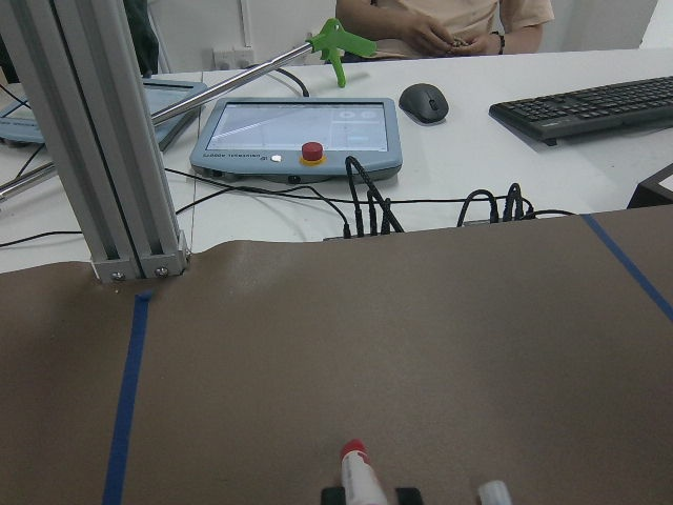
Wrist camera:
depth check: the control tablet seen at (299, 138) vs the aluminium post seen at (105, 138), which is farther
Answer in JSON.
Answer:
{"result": "control tablet"}
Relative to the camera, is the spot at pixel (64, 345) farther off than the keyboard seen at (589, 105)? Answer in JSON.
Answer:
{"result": false}
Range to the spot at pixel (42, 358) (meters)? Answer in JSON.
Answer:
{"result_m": 0.336}
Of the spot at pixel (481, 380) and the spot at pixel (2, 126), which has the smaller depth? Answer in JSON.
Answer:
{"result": "spot at pixel (481, 380)"}
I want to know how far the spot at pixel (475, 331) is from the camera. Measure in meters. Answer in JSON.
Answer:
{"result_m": 0.359}
